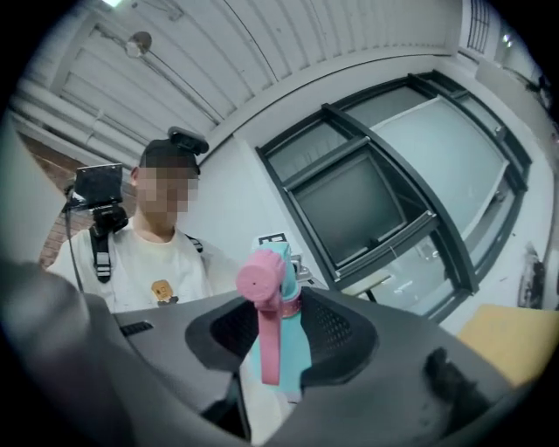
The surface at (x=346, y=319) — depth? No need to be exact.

0.05 m

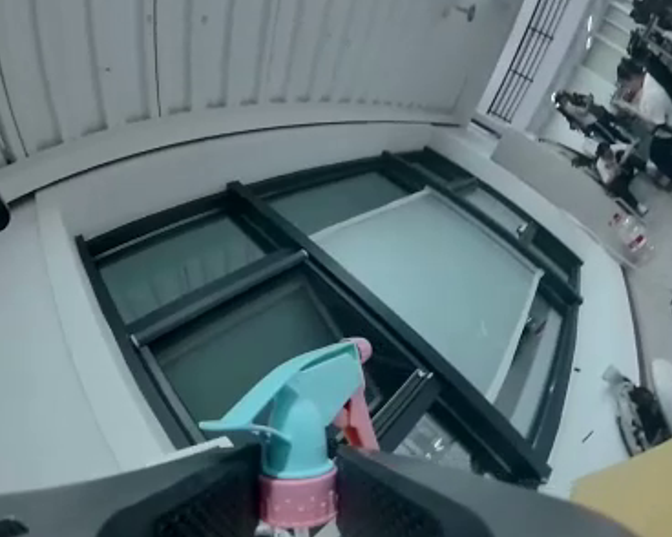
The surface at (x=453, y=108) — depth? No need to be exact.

3.74 m

